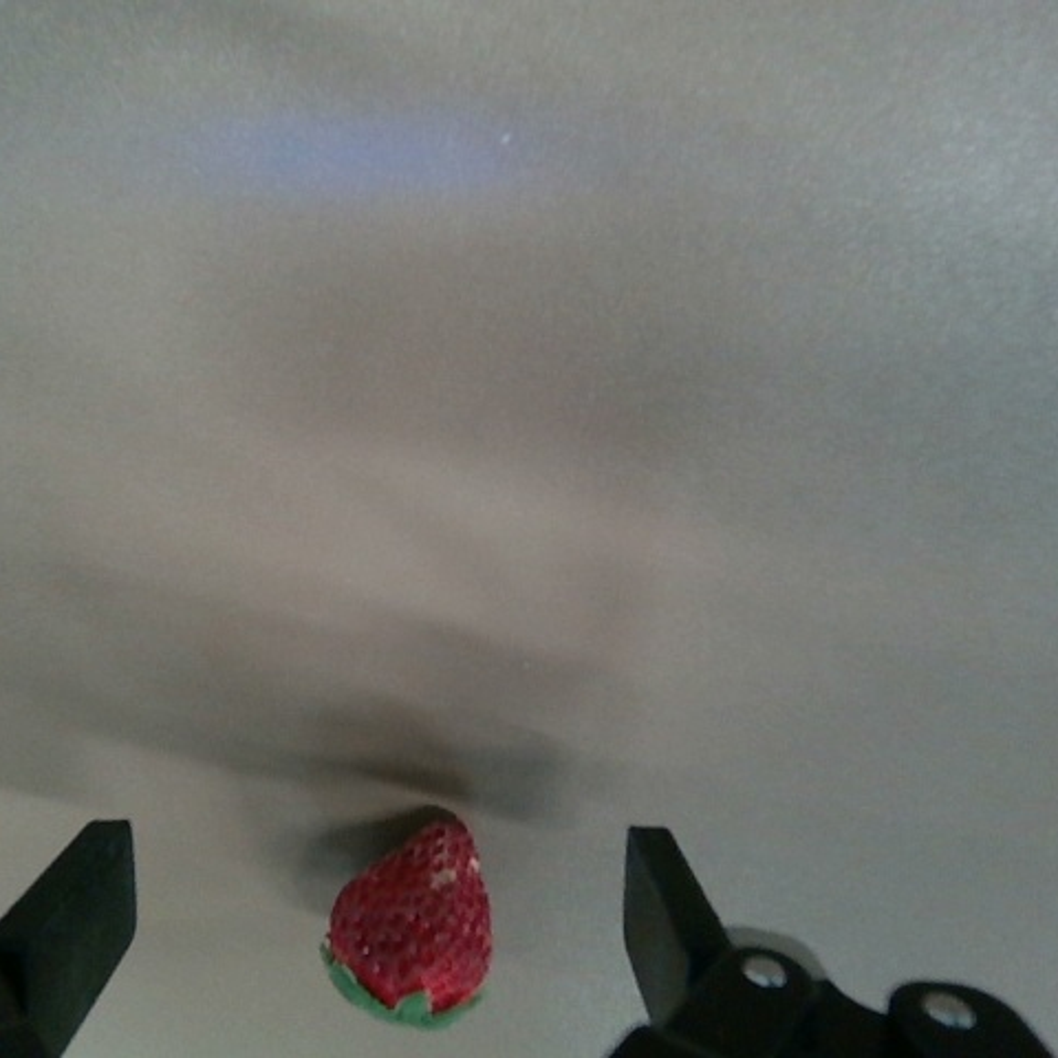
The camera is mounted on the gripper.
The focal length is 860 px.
(1) What's the range from the camera to the red strawberry (inches)? Tell me briefly.
Solution: The red strawberry has a depth from the camera of 6.0 in.
(2) Can I get the width of the red strawberry (inches)? Tell me briefly.
Solution: A gripper closing on the red strawberry needs an opening of about 1.2 in.
